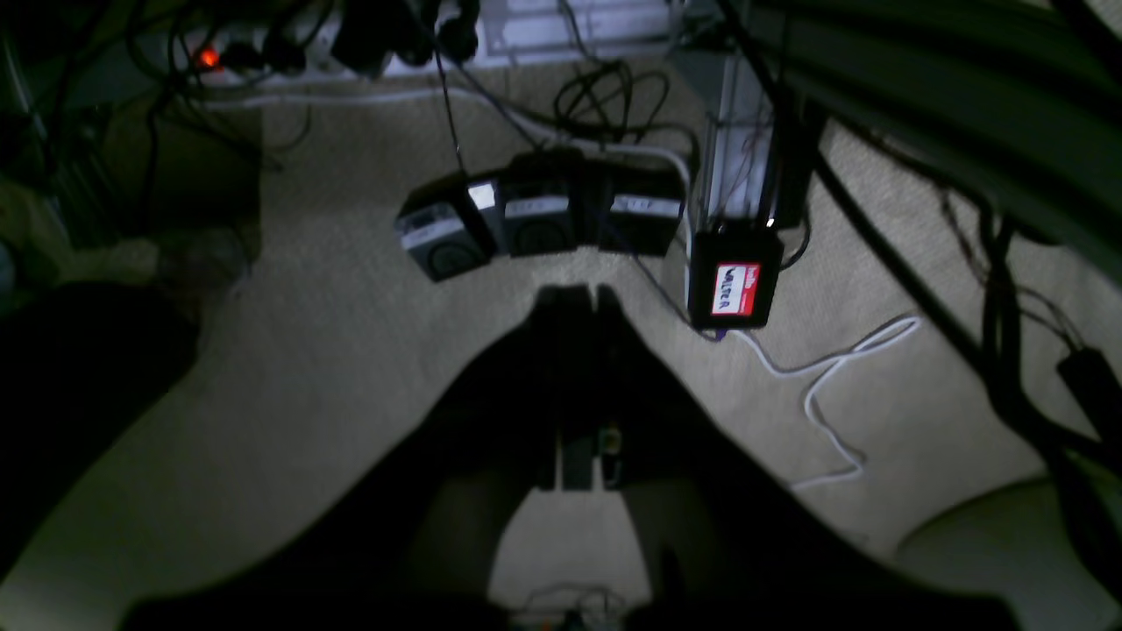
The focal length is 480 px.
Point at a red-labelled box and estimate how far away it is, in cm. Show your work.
Location: (734, 288)
Edge pixels: (733, 329), (738, 230)
Size in pixels = √((738 − 733)² + (329 − 230)²) = 99 px
Actual size ≈ 12.5 cm
Depth = focal length × actual size / size in pixels = 480 × 12.5 / 99 = 60.6 cm
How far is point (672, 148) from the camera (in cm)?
56.9
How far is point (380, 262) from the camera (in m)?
0.655
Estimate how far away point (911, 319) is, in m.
0.712
